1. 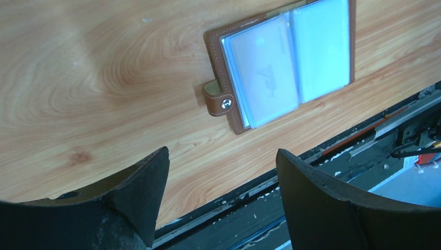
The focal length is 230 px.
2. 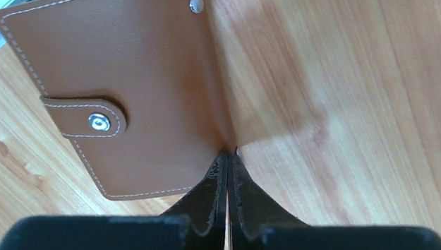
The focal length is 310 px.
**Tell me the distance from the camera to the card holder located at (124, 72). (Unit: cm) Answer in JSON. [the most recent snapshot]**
{"value_cm": 12.7}

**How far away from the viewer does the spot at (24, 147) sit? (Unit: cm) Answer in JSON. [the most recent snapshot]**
{"value_cm": 18.4}

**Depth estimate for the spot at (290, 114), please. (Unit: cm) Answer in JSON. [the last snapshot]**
{"value_cm": 14.6}

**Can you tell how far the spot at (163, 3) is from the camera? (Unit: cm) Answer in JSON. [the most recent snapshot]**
{"value_cm": 11.4}

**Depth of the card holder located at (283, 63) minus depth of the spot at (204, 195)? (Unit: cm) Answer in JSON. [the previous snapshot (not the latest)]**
{"value_cm": -4.2}

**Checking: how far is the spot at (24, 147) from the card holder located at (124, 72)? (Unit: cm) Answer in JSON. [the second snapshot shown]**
{"value_cm": 10.2}

